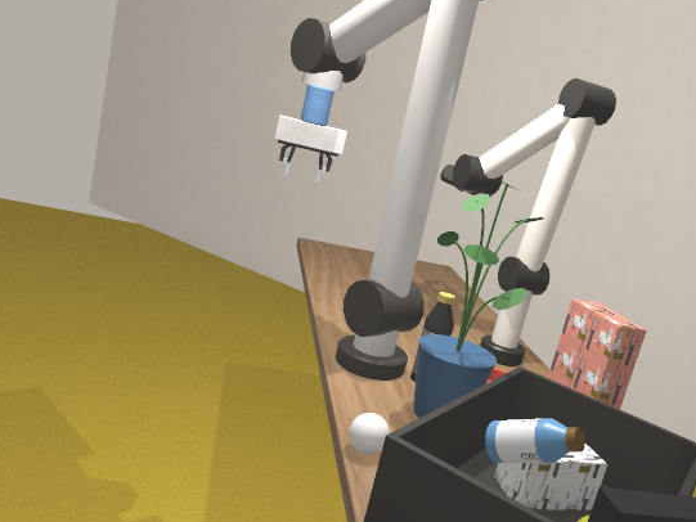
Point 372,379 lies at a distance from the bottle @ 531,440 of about 0.42 m.
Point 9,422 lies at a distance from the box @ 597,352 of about 2.00 m.
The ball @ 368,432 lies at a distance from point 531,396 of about 0.30 m.
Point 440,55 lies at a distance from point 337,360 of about 0.57 m.
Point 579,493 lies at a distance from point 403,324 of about 0.44 m.
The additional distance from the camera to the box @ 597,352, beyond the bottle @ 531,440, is 0.30 m.
